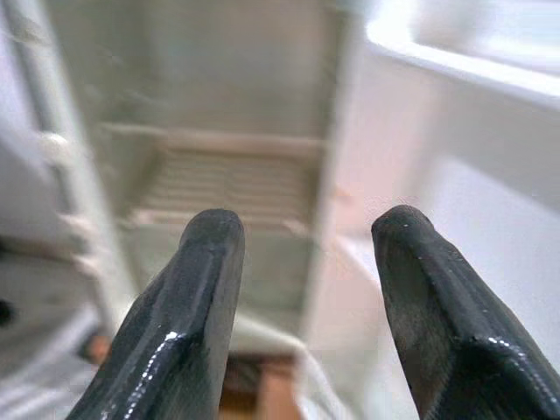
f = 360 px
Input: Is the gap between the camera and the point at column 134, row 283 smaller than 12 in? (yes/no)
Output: no
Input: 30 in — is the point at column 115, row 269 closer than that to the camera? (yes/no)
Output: yes
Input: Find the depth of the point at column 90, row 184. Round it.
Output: 20 in
